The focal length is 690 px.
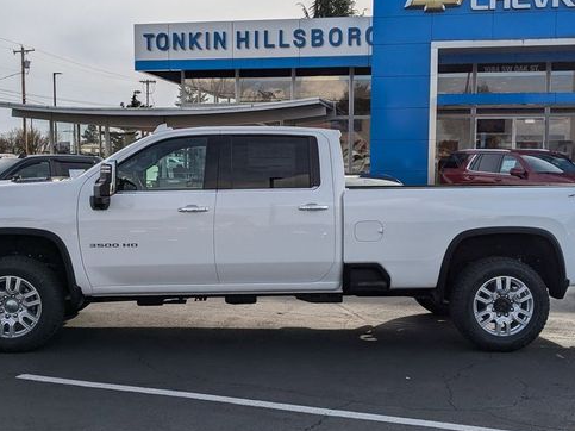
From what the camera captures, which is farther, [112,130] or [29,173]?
[112,130]

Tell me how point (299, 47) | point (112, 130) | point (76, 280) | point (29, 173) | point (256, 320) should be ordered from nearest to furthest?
point (76, 280) → point (256, 320) → point (29, 173) → point (299, 47) → point (112, 130)

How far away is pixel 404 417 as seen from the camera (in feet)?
15.5

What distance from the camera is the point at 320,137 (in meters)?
6.42

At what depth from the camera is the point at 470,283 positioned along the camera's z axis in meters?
6.24

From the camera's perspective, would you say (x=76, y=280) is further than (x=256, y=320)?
No

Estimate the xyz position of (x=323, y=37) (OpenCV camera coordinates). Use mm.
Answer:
(1115, -5574, 21607)

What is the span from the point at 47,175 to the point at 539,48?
1277cm

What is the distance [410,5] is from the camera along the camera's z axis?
17.9 meters

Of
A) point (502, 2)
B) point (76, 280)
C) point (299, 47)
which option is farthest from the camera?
point (299, 47)

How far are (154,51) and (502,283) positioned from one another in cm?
1811

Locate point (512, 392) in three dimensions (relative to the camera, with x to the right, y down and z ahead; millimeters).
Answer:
(1708, 1343, 5273)

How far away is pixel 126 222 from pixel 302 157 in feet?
5.53

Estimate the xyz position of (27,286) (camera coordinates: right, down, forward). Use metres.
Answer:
(-2.33, 0.64, 6.14)

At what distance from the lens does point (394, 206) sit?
6.14 m

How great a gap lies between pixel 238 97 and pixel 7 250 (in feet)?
57.4

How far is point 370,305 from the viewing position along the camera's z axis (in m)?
8.63

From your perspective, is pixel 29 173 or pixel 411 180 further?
pixel 411 180

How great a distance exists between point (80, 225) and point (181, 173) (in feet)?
3.29

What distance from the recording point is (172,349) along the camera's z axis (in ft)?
21.1

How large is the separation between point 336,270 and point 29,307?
9.13 ft

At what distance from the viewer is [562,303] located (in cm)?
876

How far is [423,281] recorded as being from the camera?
20.5ft
